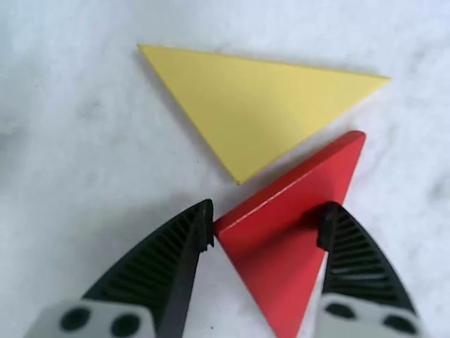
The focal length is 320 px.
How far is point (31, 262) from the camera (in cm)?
16.0
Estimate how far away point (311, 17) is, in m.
0.132
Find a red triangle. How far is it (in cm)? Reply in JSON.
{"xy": [268, 235], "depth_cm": 12.8}
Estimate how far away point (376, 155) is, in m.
0.135
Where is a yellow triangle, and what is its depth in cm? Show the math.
Pixel: (254, 108)
Opposite edges: (248, 177), (264, 61)
Apparent size = √((264 - 248)² + (177 - 61)²) = 117 px
Physical size ≈ 4.8 cm
Depth = focal length · physical size / apparent size = 320 · 4.8 / 117 = 13.1 cm
